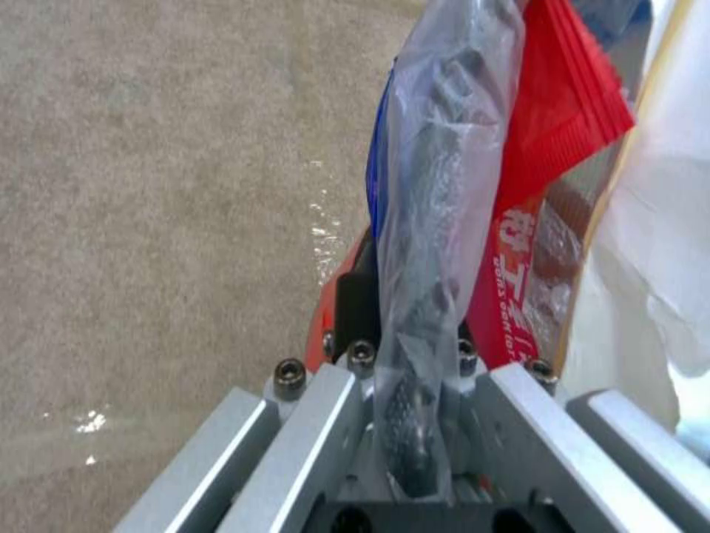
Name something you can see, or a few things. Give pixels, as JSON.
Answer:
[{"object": "red-white packet", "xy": [509, 274]}]

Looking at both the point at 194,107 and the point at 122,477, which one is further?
the point at 194,107

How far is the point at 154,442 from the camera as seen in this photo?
1.188ft

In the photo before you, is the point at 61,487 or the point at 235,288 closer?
the point at 61,487

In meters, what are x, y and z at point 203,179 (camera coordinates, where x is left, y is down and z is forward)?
(0.207, -0.089, 0.492)

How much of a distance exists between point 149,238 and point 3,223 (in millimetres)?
149

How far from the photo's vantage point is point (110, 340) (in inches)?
15.19

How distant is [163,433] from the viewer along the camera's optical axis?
36.7cm

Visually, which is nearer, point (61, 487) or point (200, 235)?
point (61, 487)

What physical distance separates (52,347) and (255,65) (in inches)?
16.50

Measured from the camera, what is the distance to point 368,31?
2.381 feet

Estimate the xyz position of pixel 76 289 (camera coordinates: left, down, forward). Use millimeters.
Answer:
(309, 19, 396)

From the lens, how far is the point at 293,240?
491 millimetres

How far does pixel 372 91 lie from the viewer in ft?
2.152

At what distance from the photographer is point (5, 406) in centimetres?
34.1

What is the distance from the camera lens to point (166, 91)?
53.3 cm

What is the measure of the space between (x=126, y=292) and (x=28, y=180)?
165 millimetres

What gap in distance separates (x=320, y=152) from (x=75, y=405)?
389 mm
